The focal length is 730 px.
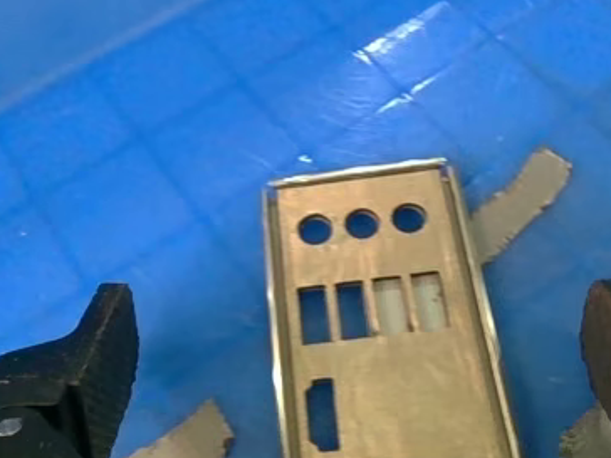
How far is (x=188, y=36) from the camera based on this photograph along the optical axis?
245 millimetres

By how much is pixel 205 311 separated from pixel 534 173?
0.100m

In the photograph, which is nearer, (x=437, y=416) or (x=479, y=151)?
(x=437, y=416)

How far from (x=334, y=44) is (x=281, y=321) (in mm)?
98

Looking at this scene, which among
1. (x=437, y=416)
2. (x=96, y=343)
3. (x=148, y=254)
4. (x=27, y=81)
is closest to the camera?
(x=96, y=343)

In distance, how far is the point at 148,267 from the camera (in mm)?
203

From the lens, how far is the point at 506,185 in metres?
0.207

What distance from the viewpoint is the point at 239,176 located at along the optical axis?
8.51 inches

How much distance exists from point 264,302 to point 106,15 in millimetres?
111

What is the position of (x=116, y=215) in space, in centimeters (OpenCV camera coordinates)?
(-5.5, -0.4, 21.4)

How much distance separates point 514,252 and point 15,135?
15.6 centimetres

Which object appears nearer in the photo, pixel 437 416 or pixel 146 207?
pixel 437 416

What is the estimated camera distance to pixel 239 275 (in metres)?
0.200

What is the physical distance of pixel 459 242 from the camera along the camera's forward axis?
0.196 metres

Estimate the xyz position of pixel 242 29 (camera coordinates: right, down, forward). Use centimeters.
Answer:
(-2.1, -6.6, 24.5)

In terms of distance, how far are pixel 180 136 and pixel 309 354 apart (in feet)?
0.272

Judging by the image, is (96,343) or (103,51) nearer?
(96,343)

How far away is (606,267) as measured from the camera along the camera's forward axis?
193 millimetres

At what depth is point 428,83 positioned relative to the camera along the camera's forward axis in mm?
228

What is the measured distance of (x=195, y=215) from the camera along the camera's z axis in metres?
0.210

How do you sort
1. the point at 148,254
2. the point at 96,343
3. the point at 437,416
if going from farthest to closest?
1. the point at 148,254
2. the point at 437,416
3. the point at 96,343

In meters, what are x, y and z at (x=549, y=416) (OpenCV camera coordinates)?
(0.059, 0.046, 0.174)

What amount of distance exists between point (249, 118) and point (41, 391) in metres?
0.127
